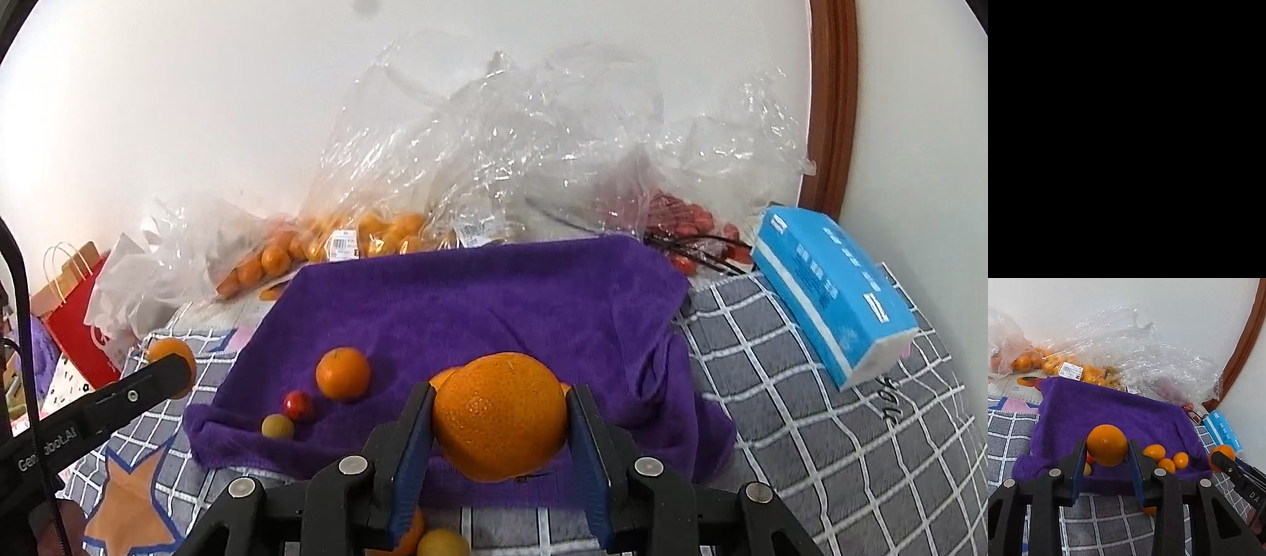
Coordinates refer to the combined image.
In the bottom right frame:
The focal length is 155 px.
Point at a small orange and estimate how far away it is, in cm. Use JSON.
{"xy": [1107, 444], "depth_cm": 10.7}
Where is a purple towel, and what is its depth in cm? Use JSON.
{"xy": [1109, 410], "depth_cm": 32.9}
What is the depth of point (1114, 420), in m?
0.313
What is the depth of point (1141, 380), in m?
0.374
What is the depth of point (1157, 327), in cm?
41.4
